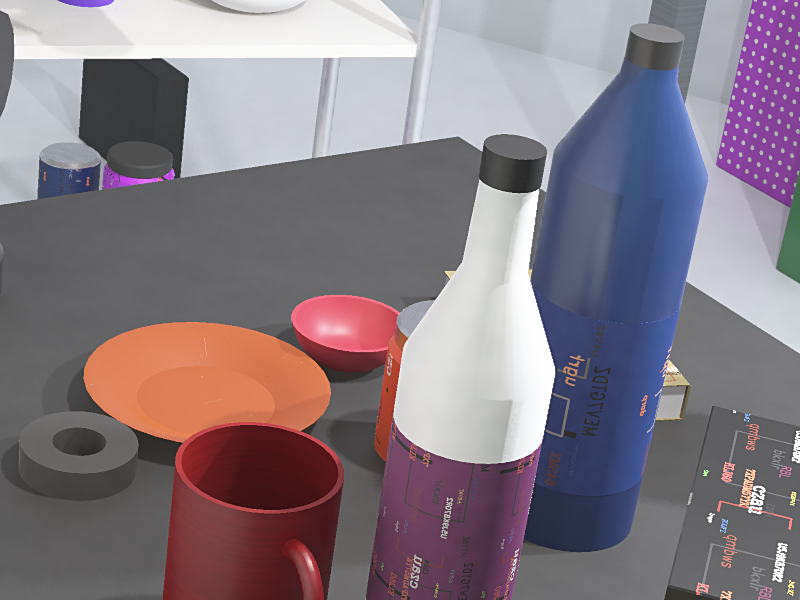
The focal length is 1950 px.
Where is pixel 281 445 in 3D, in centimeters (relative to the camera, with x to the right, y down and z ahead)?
(-6.2, 7.7, 102.7)

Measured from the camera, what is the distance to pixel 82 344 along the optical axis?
4.283 feet

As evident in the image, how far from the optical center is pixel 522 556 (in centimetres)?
114.9

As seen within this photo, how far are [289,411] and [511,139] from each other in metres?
0.38

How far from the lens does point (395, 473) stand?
972 millimetres

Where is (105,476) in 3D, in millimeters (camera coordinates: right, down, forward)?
(-172, 103, 1138)

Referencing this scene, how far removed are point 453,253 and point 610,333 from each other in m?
0.43

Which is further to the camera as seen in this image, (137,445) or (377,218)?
(377,218)

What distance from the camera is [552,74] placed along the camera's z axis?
3.85 m

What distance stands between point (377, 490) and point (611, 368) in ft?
0.58

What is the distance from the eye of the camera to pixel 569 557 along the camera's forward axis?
1.15 meters

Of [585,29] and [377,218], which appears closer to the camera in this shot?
[377,218]

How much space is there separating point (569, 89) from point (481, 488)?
289.3 cm

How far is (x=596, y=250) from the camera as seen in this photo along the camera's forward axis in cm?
107.4

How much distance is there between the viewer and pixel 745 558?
0.81 metres

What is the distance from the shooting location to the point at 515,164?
89.9 centimetres

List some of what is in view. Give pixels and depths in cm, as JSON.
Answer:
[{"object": "bowl", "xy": [345, 331], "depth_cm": 135.5}, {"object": "bottle", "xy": [470, 406], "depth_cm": 93.1}]

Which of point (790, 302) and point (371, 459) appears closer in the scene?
point (371, 459)
